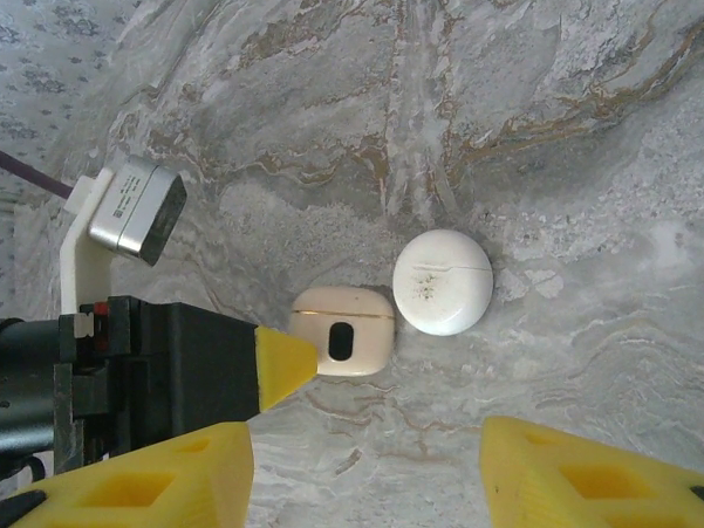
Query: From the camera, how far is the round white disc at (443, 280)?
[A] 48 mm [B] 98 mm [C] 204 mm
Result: C
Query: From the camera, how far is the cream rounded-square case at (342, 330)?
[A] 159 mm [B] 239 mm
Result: B
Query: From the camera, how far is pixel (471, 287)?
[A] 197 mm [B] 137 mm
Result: A
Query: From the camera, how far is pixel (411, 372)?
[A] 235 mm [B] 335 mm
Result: A
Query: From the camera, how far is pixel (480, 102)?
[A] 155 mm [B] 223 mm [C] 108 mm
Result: B
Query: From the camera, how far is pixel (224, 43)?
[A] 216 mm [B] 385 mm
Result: B
